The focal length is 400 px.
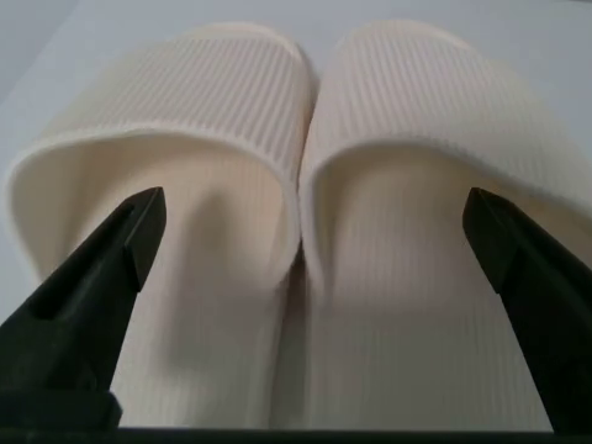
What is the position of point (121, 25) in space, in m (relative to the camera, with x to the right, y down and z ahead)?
(-0.121, -0.136, 0.274)

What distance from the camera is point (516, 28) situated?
0.783 feet

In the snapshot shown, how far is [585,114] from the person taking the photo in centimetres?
21.2

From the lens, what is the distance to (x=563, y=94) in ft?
0.721

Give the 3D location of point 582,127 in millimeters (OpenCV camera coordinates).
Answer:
(146, -48, 208)

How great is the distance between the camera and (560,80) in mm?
225

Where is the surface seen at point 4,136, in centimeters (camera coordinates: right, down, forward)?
(-16.5, -4.8, 22.3)

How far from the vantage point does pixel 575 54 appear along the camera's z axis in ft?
0.769

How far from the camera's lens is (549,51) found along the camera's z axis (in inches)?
9.29

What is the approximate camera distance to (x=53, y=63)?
25.7 centimetres

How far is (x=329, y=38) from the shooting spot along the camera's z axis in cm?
25.1

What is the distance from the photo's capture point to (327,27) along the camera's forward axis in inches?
9.95
